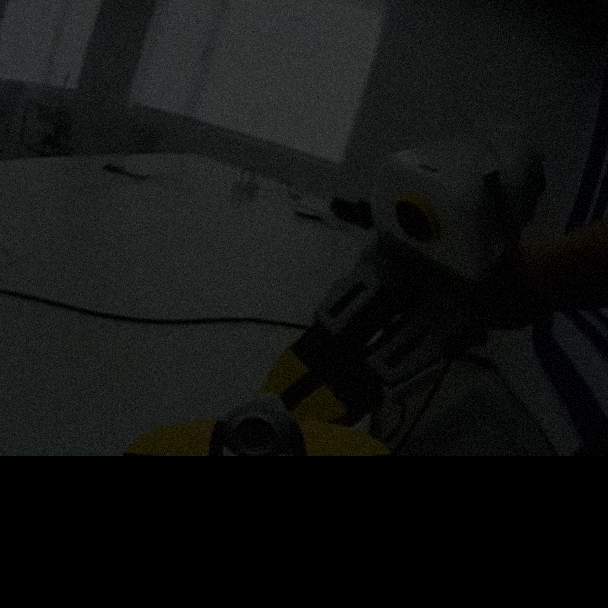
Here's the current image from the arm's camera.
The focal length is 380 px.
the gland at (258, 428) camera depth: 0.11 m
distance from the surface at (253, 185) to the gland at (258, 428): 1.52 m
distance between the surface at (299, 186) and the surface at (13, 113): 2.62 m
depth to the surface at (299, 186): 1.96 m
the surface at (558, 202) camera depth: 2.01 m
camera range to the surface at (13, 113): 2.45 m
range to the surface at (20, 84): 2.44 m
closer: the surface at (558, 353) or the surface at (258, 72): the surface at (558, 353)
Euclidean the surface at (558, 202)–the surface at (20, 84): 4.21 m
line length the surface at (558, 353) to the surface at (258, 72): 2.57 m
